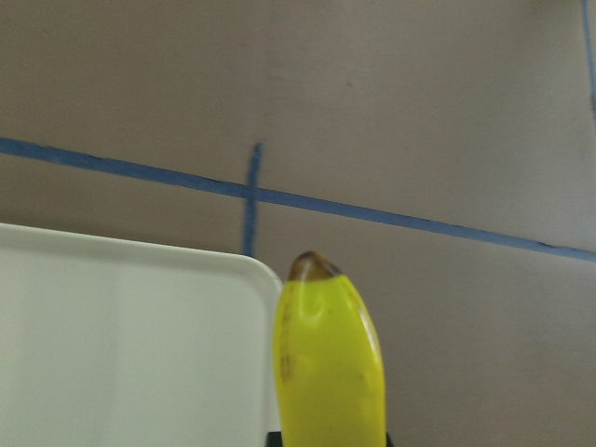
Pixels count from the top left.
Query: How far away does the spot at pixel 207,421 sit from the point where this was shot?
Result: Approximately 10.8 inches.
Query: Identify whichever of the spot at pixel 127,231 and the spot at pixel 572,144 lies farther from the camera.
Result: The farther one is the spot at pixel 572,144.
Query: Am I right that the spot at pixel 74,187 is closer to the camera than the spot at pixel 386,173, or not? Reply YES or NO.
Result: YES.
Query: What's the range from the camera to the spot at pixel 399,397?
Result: Roughly 13.3 inches from the viewpoint.
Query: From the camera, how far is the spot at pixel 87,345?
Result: 10.1 inches.
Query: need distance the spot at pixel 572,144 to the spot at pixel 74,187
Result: About 19.8 inches.
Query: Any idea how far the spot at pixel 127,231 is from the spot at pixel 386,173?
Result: roughly 8.4 inches
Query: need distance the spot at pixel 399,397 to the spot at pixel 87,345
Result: They're about 9.0 inches apart.
